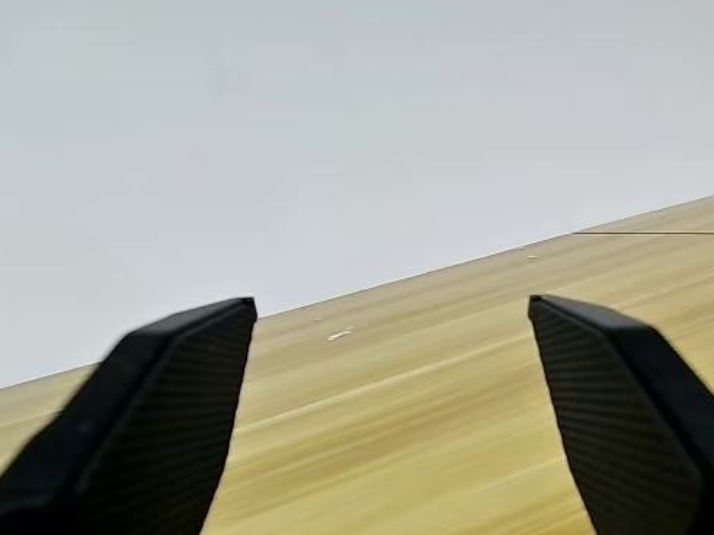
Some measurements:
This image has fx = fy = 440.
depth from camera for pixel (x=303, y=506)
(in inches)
9.9
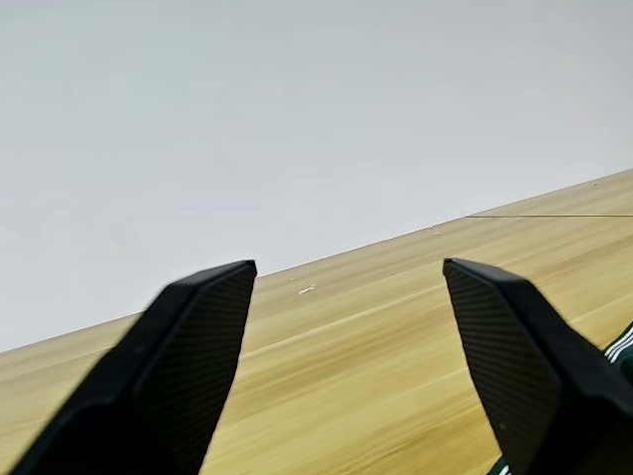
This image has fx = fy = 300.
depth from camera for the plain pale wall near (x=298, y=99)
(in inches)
21.5
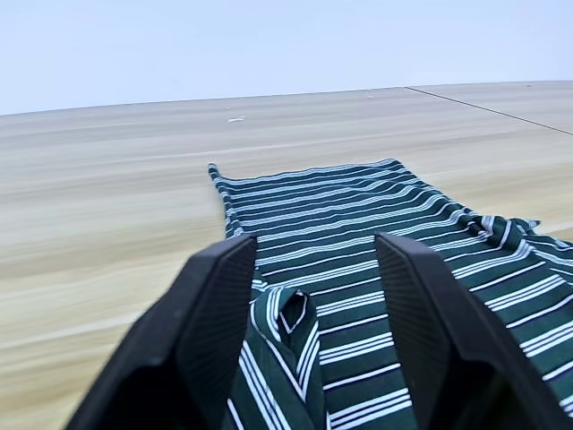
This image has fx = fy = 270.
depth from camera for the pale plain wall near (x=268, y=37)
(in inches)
22.3
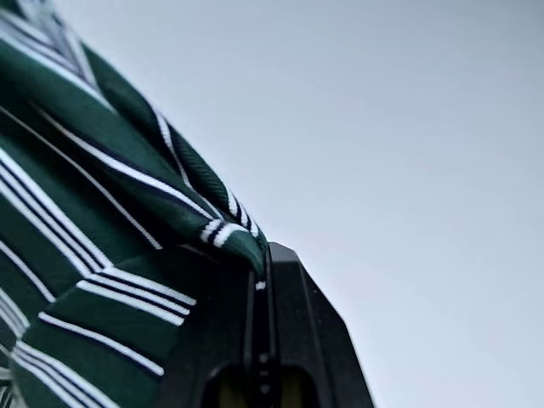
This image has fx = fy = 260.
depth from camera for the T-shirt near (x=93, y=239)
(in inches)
3.6
